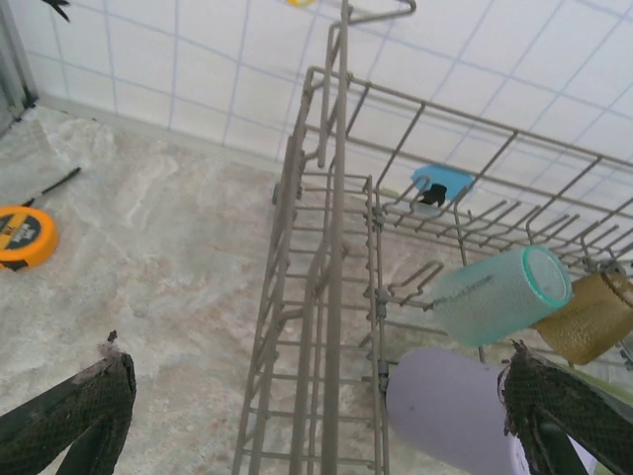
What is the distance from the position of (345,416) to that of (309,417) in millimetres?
46

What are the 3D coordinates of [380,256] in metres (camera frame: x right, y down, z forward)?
(0.072, 0.019, 0.428)

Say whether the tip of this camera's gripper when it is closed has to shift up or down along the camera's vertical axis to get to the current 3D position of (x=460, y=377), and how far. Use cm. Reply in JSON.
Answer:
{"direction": "down", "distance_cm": 6.3}

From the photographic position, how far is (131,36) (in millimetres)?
431

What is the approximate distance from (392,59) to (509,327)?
0.298 m

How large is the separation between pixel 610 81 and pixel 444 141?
0.179 meters

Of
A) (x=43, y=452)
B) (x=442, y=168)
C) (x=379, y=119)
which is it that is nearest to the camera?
(x=43, y=452)

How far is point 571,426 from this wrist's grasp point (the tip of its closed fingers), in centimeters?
5.2

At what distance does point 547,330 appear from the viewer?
0.383 metres

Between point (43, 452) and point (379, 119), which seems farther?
point (379, 119)

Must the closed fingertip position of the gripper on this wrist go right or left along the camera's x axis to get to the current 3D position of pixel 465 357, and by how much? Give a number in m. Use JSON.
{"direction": "right", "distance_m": 0.115}

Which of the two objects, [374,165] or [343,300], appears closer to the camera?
[343,300]

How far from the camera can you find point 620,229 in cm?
55.7

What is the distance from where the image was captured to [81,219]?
392 mm

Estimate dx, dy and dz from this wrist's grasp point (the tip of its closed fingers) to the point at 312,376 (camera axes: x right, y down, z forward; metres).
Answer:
(-0.004, 0.093, 0.261)

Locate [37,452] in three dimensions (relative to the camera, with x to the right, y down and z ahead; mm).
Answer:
(-46, 35, 64)

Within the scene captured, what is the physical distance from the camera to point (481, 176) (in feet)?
1.690

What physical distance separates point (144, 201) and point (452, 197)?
413mm

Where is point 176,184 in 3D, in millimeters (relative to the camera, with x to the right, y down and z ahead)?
(-162, -64, 451)

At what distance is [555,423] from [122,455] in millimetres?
312

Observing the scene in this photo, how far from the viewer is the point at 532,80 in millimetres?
422

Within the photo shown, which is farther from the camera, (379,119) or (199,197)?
(379,119)

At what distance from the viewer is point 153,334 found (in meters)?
0.345

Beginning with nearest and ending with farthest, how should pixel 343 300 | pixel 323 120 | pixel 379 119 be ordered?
pixel 323 120
pixel 343 300
pixel 379 119

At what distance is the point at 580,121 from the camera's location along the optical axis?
0.451m

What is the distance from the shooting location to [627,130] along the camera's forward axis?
0.453m

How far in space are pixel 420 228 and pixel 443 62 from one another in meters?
0.196
